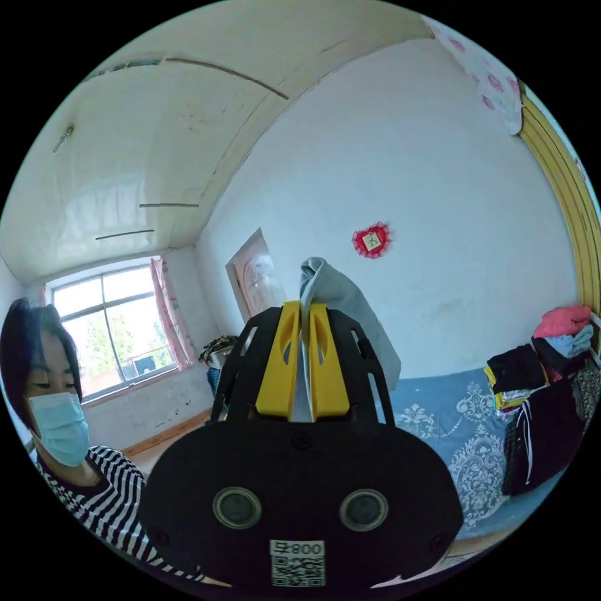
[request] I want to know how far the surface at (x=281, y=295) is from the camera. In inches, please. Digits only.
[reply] 89.3
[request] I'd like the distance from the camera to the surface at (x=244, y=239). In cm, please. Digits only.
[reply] 237.7
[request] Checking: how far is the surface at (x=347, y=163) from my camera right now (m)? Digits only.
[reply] 1.193
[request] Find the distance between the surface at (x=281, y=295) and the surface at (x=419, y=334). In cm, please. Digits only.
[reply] 164.7
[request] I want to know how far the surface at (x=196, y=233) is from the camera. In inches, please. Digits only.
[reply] 135.7
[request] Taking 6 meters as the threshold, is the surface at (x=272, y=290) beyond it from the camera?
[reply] No.
